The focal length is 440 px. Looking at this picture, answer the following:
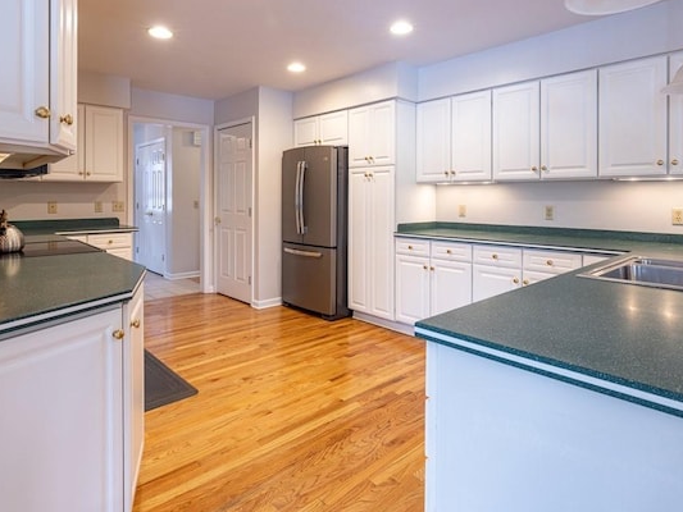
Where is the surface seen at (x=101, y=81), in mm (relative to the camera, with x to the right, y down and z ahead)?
(-2331, -1703, 4299)

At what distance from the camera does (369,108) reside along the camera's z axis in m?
4.00

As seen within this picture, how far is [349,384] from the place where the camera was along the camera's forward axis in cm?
281

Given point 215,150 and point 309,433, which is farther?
point 215,150

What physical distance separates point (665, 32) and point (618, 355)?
2766mm

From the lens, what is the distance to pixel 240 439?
216cm

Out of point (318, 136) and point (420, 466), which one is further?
point (318, 136)

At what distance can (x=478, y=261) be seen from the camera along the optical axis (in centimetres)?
331

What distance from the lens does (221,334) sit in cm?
385

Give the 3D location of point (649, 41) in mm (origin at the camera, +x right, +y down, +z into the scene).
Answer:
(1907, -1332, 2712)

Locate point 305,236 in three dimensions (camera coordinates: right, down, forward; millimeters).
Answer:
(-366, -204, 4509)

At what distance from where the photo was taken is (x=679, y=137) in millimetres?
2602

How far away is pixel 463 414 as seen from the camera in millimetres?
1047

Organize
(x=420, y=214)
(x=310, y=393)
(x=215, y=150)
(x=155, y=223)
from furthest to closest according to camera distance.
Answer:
1. (x=155, y=223)
2. (x=215, y=150)
3. (x=420, y=214)
4. (x=310, y=393)

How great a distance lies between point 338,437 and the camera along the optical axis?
2.18 meters

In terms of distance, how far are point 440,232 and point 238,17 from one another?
2.34 m

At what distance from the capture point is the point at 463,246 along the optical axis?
11.2 feet

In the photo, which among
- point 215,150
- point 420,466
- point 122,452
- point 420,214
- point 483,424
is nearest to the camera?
point 483,424

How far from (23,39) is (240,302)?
3996 millimetres

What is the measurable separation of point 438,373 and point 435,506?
34cm

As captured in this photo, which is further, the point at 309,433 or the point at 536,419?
the point at 309,433

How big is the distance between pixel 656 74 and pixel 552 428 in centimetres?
276

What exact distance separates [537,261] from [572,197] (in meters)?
0.78
